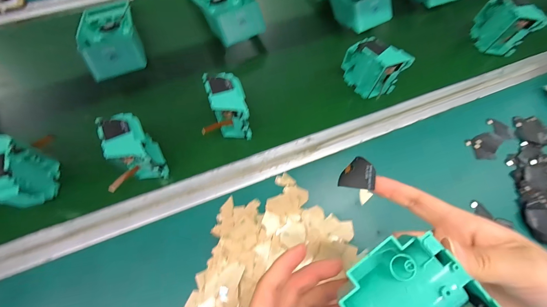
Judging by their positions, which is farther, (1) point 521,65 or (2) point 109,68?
(1) point 521,65

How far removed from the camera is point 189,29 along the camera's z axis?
455mm

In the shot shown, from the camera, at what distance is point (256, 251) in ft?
0.95

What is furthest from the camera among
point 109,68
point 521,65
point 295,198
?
point 521,65

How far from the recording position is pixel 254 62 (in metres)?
0.45

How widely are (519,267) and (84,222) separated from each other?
16.32 inches

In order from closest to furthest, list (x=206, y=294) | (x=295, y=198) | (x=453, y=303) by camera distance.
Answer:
1. (x=453, y=303)
2. (x=206, y=294)
3. (x=295, y=198)

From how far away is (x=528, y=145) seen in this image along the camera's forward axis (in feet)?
1.19

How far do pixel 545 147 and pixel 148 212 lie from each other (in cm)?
55.3

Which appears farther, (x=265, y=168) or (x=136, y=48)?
(x=136, y=48)

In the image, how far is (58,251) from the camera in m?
0.30

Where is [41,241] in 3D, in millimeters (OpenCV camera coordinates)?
(-286, 108, 312)

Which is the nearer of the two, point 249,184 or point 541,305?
point 541,305

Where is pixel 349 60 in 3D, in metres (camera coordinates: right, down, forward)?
(0.116, -0.142, 0.385)

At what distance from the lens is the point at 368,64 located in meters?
0.36

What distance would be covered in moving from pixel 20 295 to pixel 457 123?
2.049ft

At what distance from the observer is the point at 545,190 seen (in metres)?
0.33

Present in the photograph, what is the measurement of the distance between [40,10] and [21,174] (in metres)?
0.36

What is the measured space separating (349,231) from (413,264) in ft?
0.55

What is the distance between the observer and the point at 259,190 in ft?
1.10

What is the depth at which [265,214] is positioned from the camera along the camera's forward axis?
1.034 feet

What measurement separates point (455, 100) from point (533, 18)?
166 millimetres

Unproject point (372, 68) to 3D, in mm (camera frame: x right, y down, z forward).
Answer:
(139, -119, 354)
